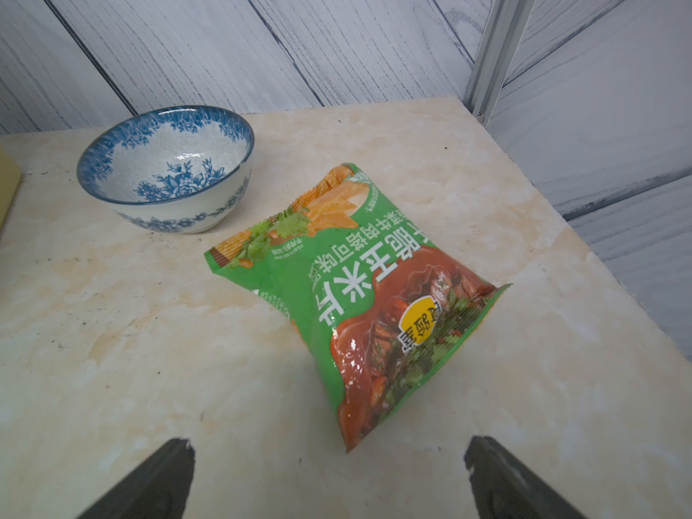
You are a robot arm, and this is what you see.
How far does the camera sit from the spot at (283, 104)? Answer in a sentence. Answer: Its depth is about 36.7 centimeters.
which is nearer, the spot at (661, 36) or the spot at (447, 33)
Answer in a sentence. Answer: The spot at (661, 36) is closest.
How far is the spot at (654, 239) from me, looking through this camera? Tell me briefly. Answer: 25.4 centimeters, roughly.
